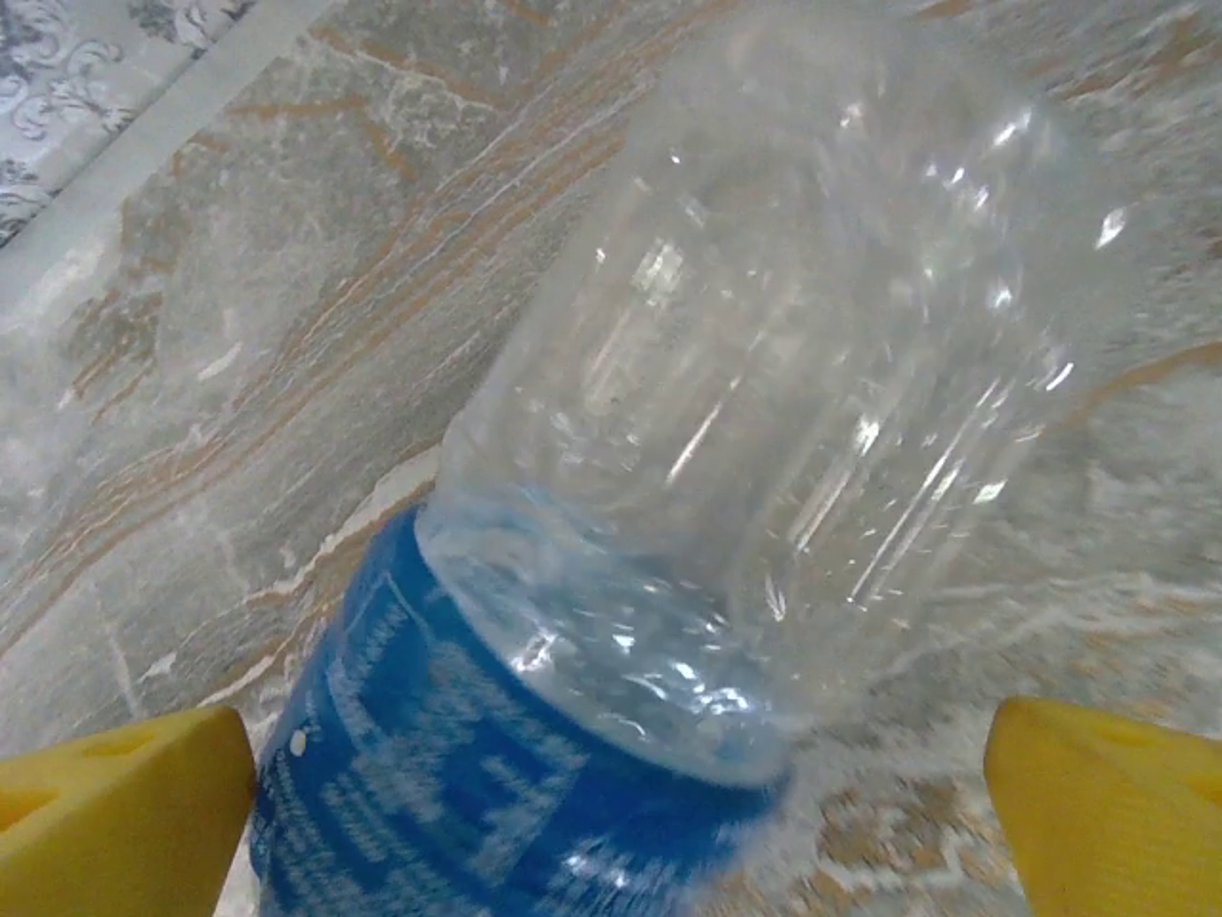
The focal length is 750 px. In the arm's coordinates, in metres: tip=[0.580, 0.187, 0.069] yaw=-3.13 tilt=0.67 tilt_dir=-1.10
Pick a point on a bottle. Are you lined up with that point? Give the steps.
Bottle: at (833, 287)
Spot straight below the gripper: (621, 741)
Gap right in the image ≈ 0.027 m
Gap up in the image ≈ 0.070 m
Image right, in the arm's axes = (cos(yaw), sin(yaw)) = (cos(-3.13), sin(-3.13)) = (-1.000, -0.012)
Image up, in the arm's axes = (-sin(yaw), cos(yaw)) = (0.012, -1.000)
Move = gap right × image right + gap up × image up = 0.027 × (-1.000, -0.012) + 0.070 × (0.012, -1.000) = (-0.026, -0.070) m
New position = tip + move = (0.580, 0.187) + (-0.026, -0.070) = (0.554, 0.117) m
Length of the move = √((-0.026)² + (-0.070)²) = 0.075 m
Lined up (within 0.02 m)? 0.075 ≥ 0.02, so no
